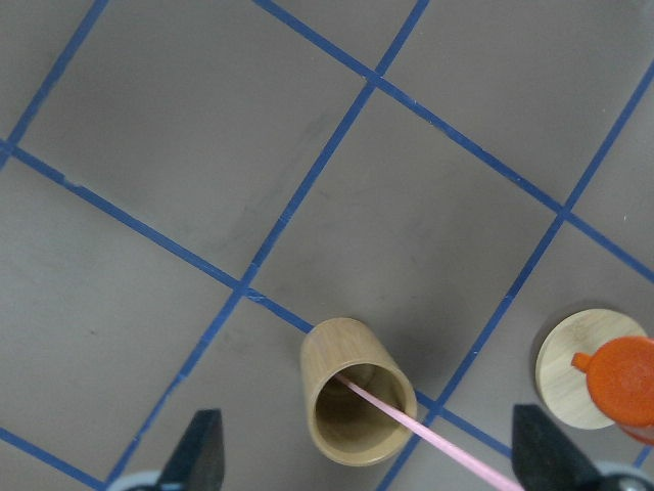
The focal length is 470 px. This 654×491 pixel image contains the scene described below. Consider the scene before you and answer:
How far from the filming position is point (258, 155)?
1.482 ft

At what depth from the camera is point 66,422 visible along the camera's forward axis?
0.458 metres

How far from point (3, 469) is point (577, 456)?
534mm

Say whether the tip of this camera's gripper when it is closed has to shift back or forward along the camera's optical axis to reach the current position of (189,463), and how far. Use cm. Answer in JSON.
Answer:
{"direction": "back", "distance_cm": 4.6}

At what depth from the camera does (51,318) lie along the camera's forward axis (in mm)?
448

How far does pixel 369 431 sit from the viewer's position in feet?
1.279

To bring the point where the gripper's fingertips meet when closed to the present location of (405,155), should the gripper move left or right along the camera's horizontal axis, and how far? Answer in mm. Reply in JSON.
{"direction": "right", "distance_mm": 63}

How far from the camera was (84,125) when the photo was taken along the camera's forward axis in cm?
43.4

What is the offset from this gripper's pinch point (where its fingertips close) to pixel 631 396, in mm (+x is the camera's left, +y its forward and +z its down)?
(-215, 194, 54)

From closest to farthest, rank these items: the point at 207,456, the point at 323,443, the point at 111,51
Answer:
the point at 207,456
the point at 323,443
the point at 111,51

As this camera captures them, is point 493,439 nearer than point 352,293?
No

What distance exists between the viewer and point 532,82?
1.539 feet

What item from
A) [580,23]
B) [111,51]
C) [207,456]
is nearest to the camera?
[207,456]

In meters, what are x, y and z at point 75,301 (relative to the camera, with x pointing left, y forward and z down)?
(0.240, 0.449, 0.051)

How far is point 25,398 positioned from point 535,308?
1.692 feet

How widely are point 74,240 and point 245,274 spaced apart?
0.532 feet

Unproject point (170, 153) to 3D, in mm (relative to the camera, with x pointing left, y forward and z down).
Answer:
(148, 444, -87)

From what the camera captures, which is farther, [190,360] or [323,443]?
[190,360]

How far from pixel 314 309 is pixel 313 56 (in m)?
0.242

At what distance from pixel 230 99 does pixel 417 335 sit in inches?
11.60

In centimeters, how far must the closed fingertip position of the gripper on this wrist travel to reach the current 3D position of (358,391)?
24.2

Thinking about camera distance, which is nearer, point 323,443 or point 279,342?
point 323,443

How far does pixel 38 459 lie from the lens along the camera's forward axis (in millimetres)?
458

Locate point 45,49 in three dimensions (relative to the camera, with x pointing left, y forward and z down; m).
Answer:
(0.255, 0.425, -0.178)

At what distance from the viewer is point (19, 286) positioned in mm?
442

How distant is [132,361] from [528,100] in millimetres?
466

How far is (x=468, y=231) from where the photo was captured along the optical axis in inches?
18.86
